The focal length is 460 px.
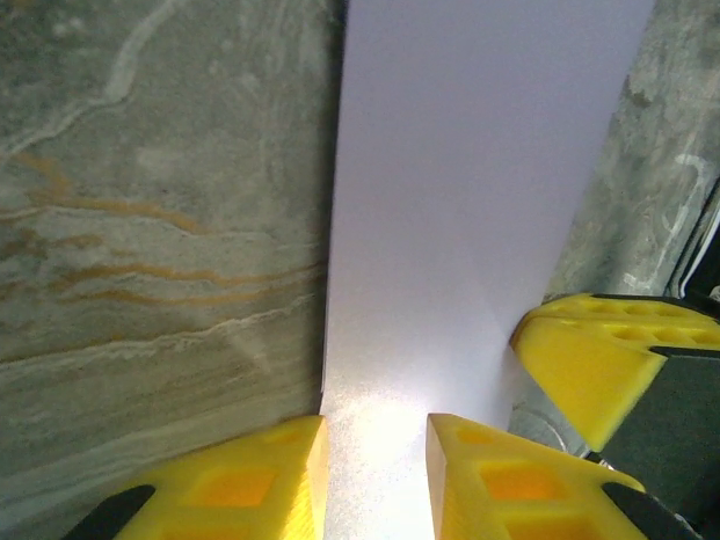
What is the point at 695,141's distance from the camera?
217 mm

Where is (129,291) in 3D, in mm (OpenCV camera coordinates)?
(-29, 3, 58)

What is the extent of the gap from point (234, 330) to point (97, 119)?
0.117 feet

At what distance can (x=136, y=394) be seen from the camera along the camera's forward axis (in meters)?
0.064

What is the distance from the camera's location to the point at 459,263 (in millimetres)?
110

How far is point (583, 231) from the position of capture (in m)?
0.161

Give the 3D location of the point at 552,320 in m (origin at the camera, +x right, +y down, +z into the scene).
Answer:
(0.062, 0.016, 0.144)

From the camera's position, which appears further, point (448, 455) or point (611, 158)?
point (611, 158)

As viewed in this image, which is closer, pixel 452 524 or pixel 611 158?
pixel 452 524

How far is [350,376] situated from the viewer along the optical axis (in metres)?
0.098

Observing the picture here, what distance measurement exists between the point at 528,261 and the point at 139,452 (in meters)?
0.113

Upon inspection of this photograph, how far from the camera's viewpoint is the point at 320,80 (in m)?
0.064

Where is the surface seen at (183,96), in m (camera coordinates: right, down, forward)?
(-0.021, -0.020, 0.053)

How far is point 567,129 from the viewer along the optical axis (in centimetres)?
12.1

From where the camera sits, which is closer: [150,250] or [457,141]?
[150,250]

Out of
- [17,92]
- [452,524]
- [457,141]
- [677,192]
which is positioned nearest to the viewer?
[17,92]

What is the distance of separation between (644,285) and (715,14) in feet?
0.498

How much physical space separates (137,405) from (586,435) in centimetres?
12.4

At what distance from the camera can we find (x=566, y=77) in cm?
11.0

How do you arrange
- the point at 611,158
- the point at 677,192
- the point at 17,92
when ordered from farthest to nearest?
1. the point at 677,192
2. the point at 611,158
3. the point at 17,92

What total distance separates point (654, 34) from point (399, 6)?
112 mm

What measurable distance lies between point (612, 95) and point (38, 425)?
15.5cm

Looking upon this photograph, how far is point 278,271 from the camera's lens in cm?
7.3
